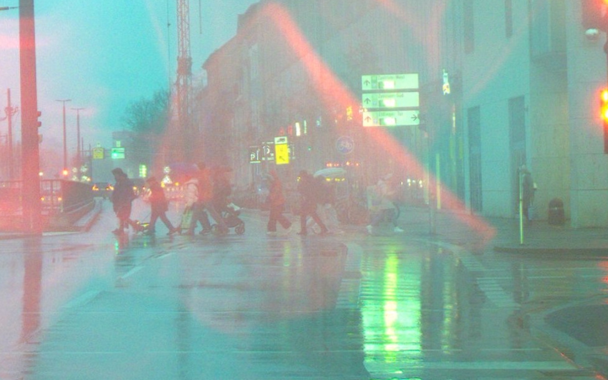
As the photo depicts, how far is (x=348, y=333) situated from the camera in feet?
219

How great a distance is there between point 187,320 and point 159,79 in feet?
24.7

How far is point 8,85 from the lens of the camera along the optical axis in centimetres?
4925

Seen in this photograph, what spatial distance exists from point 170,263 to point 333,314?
43.0 ft

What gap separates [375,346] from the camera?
219 ft

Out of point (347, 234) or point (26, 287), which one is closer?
point (26, 287)

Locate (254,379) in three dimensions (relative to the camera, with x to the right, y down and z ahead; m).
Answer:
(-1.55, 5.85, 66.69)

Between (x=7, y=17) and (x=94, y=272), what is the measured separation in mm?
6175

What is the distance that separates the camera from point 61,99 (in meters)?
49.5

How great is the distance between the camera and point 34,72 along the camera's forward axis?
49.4 metres

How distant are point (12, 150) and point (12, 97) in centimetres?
125

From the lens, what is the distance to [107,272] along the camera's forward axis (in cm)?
4947

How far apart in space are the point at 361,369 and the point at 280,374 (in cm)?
254

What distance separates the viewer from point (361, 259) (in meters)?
71.7

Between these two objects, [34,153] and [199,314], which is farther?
[199,314]

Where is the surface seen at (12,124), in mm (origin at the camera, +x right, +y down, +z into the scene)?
(-6725, -1518, 49165)

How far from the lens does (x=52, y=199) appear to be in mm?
55331

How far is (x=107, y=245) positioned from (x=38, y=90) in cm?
392

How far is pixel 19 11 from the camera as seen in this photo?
49.3m

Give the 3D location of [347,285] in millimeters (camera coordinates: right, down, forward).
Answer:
(1350, 2961, 66862)
